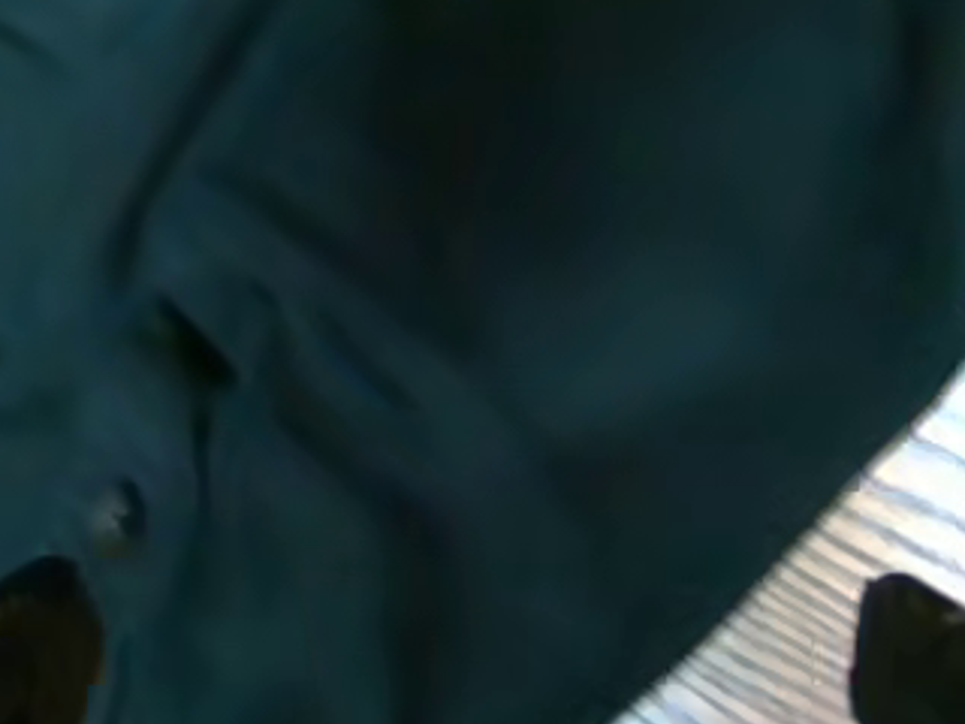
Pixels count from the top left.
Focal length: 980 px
vertical offset, wrist-cam image, gripper line to the dark cloth located at (505, 173)
(in centimetres)
Answer:
1.5 up
Give me the range from the camera to the dark cloth located at (505, 173). (in centimetres)
Answer:
16.2
How far apart sideways are the gripper tips and the dark cloth located at (505, 173), and in what direction? (in centimetres)
Answer:
0.5 to the right
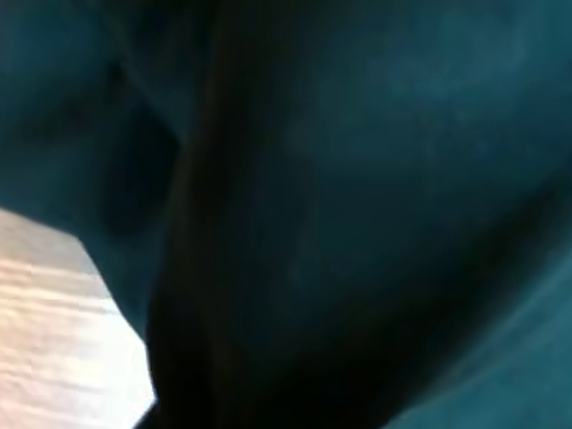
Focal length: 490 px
Give me the range from the camera to the black cloth located at (371, 189). (in centimetres)
Answer:
19.6
How far apart sideways are the gripper tips and the black cloth located at (371, 189), and in what direction? (in centimetres)
Answer:
6.0 to the right
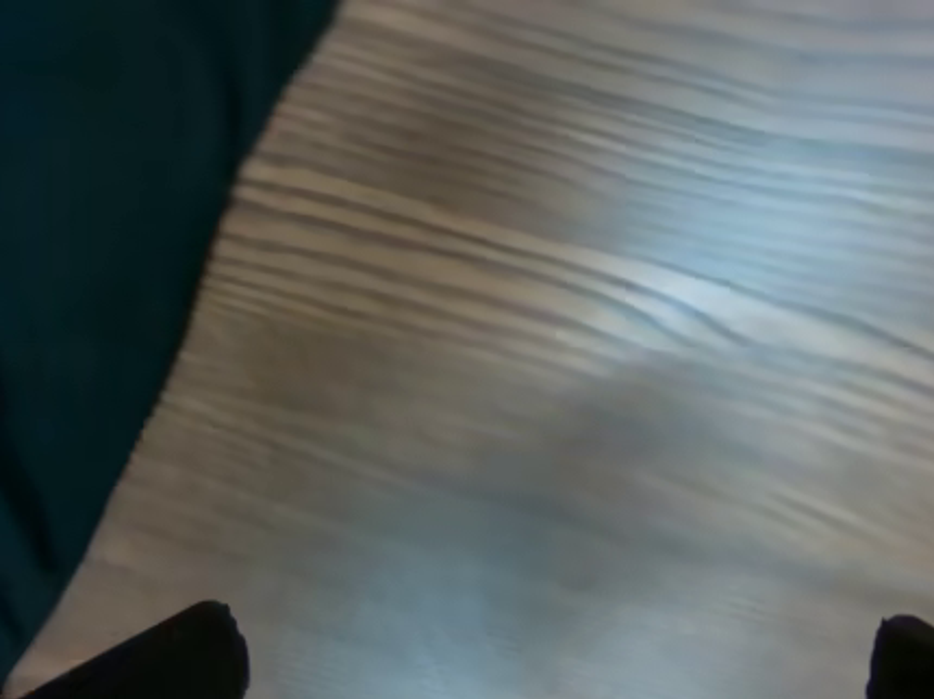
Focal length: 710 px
Give me the range from the camera to the garment located at (24, 283). (in centimetres)
Answer:
17.9
How far apart sideways are the gripper tips and the garment located at (24, 283), and in what direction? (in centimetres)
Answer:
13.6 to the left
